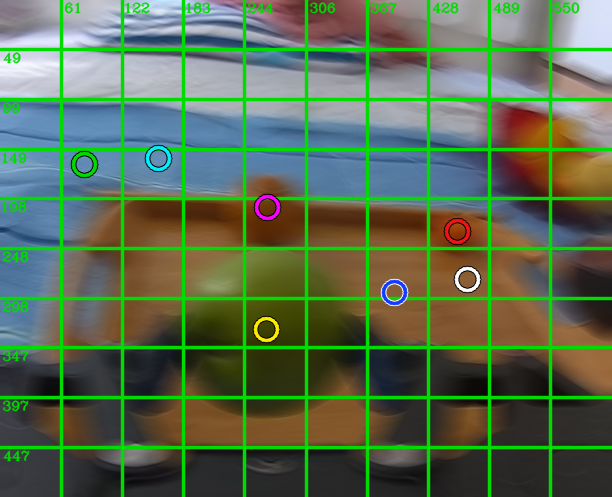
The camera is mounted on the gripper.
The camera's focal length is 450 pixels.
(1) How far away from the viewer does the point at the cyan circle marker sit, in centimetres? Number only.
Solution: 45.5
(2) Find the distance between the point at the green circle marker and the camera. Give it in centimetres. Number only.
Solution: 41.5
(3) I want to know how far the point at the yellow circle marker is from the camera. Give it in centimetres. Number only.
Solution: 12.0
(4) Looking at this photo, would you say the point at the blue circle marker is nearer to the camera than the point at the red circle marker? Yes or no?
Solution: yes
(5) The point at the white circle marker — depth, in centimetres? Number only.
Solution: 35.8
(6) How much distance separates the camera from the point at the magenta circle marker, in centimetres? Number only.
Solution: 32.5
